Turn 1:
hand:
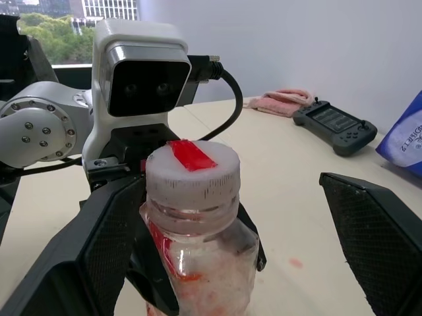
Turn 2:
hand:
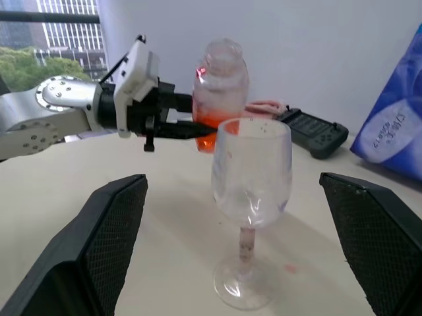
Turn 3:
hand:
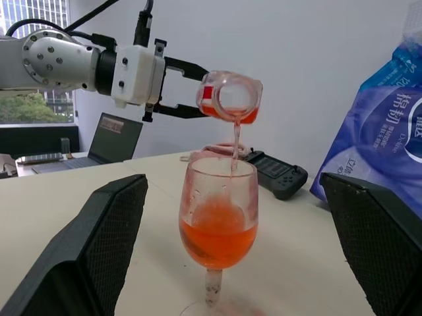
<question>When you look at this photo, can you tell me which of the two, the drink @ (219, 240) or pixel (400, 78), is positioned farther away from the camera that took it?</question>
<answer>Pixel (400, 78).</answer>
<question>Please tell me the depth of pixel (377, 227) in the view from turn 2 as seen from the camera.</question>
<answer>2.8 inches.</answer>
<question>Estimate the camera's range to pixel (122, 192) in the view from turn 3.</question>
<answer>3.1 inches.</answer>
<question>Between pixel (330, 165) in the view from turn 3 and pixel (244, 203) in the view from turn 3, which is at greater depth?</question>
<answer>Pixel (330, 165) in the view from turn 3.</answer>
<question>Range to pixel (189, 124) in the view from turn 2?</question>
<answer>12.6 inches.</answer>
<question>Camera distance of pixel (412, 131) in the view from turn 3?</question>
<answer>17.4 inches.</answer>
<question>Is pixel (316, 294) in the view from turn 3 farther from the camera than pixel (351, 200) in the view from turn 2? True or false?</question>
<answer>True.</answer>
